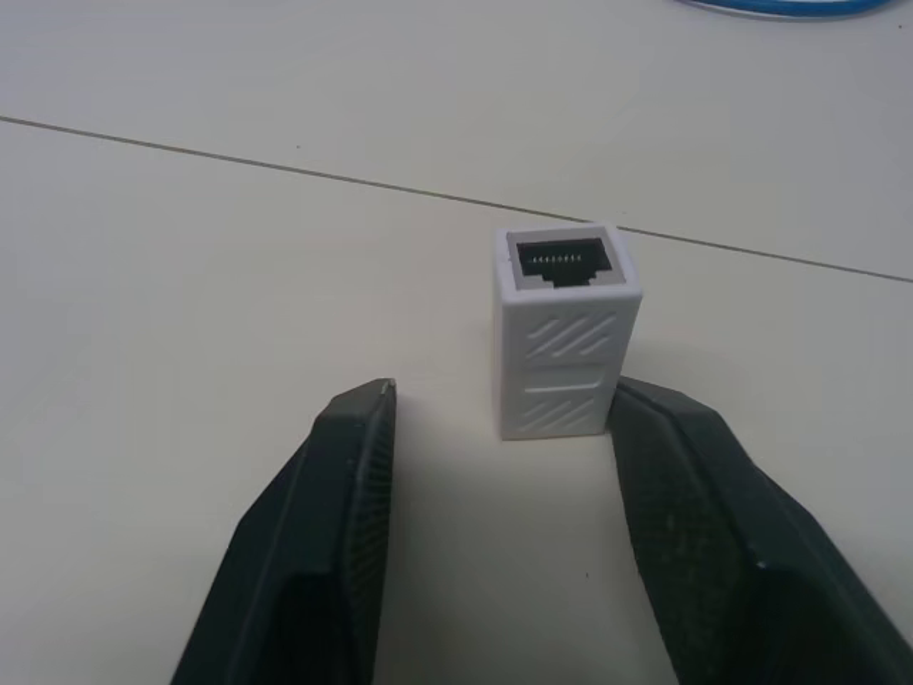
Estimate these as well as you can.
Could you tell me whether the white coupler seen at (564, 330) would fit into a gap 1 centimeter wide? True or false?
False
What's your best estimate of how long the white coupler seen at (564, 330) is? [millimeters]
It comes to about 36 millimeters.
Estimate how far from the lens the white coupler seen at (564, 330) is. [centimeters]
Approximately 8.3 centimeters.
